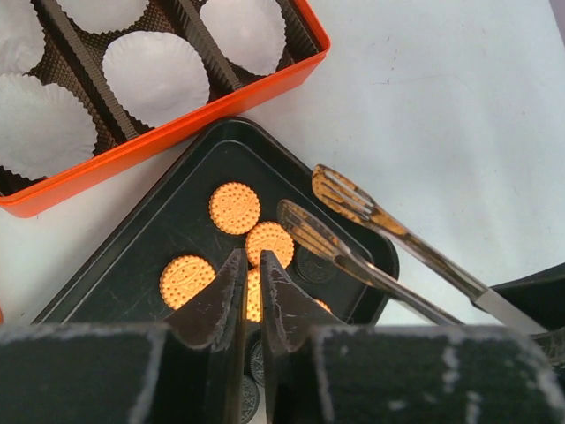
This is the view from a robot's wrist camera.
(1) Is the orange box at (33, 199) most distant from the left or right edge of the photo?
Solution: Right
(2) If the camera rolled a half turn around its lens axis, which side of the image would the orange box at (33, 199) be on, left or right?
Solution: Right
